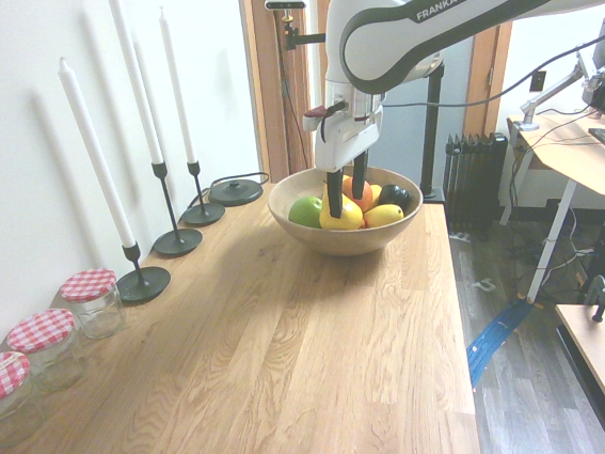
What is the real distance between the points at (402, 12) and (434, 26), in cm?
4.0
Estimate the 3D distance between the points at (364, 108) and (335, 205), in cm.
16.8
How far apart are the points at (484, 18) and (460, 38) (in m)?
0.030
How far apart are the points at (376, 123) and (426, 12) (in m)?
0.297
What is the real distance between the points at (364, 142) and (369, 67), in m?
0.224
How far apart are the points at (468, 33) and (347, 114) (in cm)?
22.9
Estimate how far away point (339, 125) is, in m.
0.621
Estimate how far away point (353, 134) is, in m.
0.680
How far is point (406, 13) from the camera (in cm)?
47.1
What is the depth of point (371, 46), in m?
0.494
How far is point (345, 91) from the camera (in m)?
0.635
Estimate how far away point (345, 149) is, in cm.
65.7
